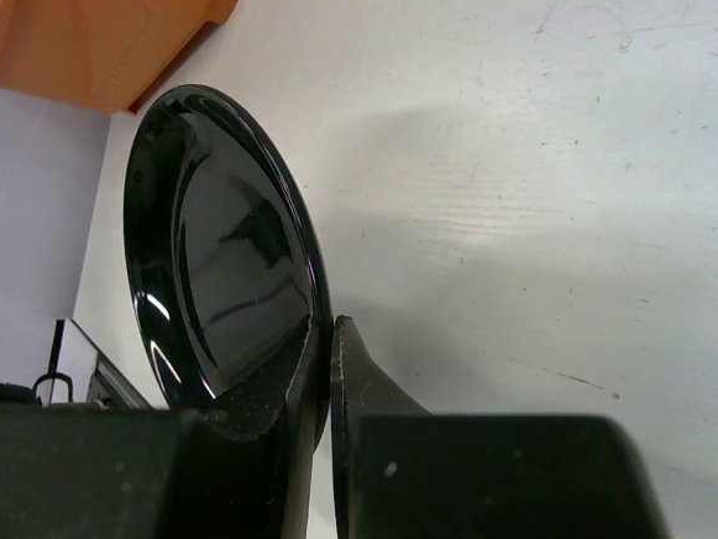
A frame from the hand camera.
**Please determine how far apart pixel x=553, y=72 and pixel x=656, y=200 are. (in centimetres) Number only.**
7.2

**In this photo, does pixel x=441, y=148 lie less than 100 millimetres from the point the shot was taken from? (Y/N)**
N

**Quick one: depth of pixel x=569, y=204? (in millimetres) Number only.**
191

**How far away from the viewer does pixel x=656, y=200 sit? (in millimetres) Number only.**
168

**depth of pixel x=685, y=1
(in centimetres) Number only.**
17.0

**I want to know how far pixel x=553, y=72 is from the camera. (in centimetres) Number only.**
20.3

